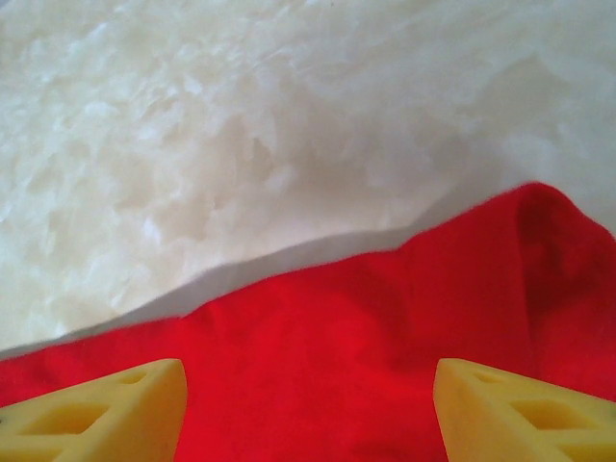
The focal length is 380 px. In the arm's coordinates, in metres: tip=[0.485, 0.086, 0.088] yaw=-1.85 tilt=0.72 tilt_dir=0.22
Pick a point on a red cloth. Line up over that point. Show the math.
Red cloth: at (337, 337)
Where the gripper would land: (369, 347)
Gap right in the picture ≈ -0.013 m
Gap up in the picture ≈ 0.003 m
Picture right, in the arm's axes = (cos(yaw), sin(yaw)) = (cos(-1.85), sin(-1.85)) = (-0.276, -0.961)
Picture up, in the arm's axes = (-sin(yaw), cos(yaw)) = (0.961, -0.276)
Move = gap right × picture right + gap up × picture up = -0.013 × (-0.276, -0.961) + 0.003 × (0.961, -0.276) = (0.006, 0.012) m
Target = tip + move = (0.485, 0.086) + (0.006, 0.012) = (0.491, 0.098) m
Distance to move = √(0.006² + 0.012²) = 0.013 m
Already lined up (within 0.02 m)? 0.013 < 0.02, so yes
